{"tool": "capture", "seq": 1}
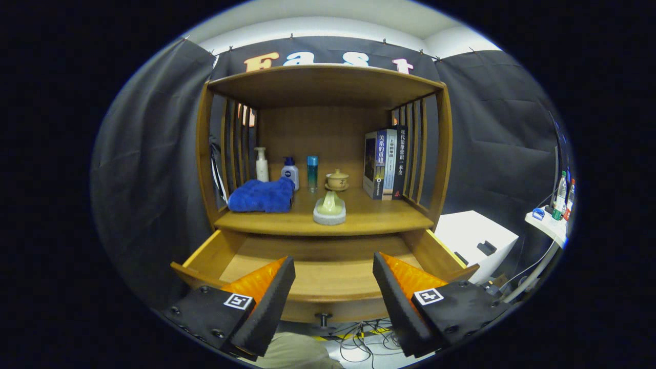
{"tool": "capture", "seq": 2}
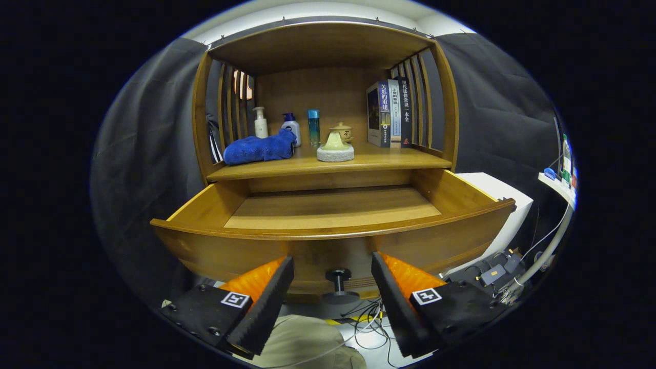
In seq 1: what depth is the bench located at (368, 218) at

15.3 inches

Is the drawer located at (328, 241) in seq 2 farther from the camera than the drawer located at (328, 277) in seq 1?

No

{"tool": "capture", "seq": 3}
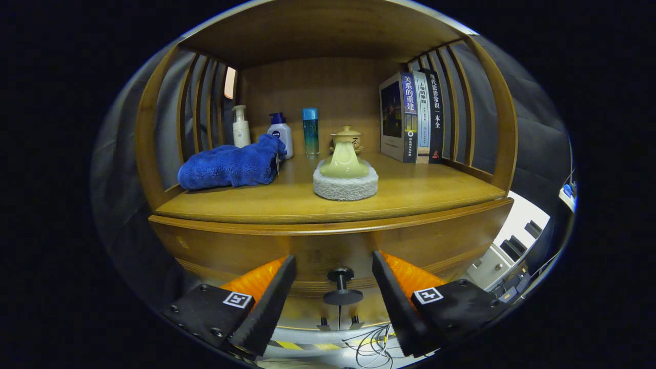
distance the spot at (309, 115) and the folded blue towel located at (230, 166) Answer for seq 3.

9.4 inches

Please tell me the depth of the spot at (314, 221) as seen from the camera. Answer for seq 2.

13.1 inches

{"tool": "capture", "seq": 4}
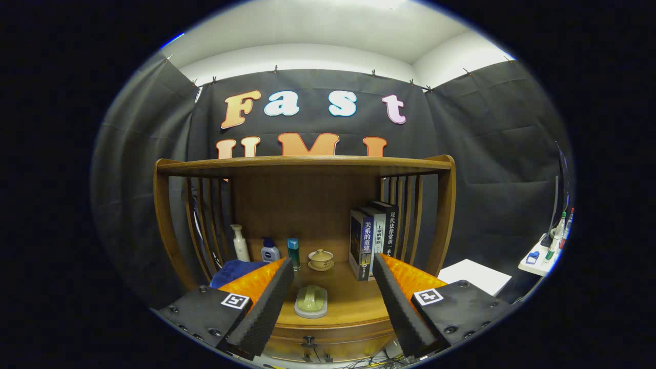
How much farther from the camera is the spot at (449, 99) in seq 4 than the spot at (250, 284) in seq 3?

34.7 inches

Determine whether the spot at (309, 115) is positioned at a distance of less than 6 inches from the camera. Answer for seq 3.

No

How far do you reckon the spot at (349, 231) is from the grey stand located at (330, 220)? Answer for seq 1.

2.0 inches

